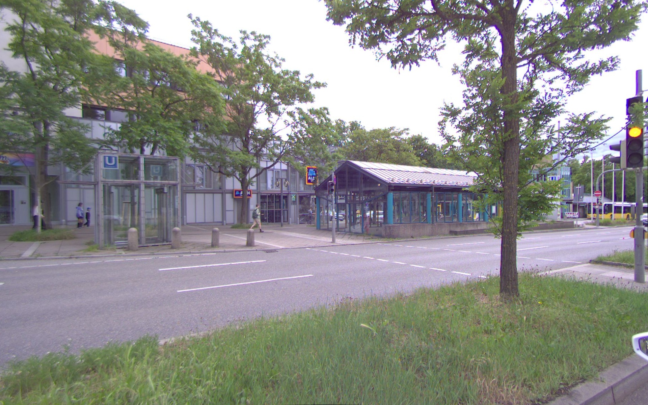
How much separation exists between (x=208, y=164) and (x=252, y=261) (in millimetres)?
21379

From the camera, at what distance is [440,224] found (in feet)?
70.7

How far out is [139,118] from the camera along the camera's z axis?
1768 cm

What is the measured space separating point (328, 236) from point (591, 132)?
1450 cm

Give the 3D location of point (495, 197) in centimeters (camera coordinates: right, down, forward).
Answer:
(230, -10, 450)

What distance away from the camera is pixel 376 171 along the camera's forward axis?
20048 millimetres

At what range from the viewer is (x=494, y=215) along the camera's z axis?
4705 mm

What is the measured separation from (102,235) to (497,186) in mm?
13180

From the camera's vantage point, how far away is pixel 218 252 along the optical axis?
40.6 feet

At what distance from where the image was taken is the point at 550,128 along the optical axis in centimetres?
473

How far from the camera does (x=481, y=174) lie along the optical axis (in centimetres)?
471

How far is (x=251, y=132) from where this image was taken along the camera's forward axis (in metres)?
27.0

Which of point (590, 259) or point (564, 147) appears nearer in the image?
point (564, 147)

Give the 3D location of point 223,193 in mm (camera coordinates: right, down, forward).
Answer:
(-9113, -1006, 29410)

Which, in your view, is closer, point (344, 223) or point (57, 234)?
point (57, 234)

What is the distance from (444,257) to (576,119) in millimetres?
6526

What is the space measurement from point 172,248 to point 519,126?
11572mm

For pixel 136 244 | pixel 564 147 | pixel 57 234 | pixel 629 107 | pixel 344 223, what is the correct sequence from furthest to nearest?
1. pixel 344 223
2. pixel 57 234
3. pixel 136 244
4. pixel 564 147
5. pixel 629 107

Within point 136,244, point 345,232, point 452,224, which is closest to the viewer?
point 136,244

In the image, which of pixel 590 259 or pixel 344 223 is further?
pixel 344 223

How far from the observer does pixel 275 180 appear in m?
27.4

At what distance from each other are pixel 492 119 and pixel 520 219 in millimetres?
1368

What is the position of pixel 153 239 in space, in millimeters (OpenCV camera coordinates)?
(-8030, 1524, 15404)
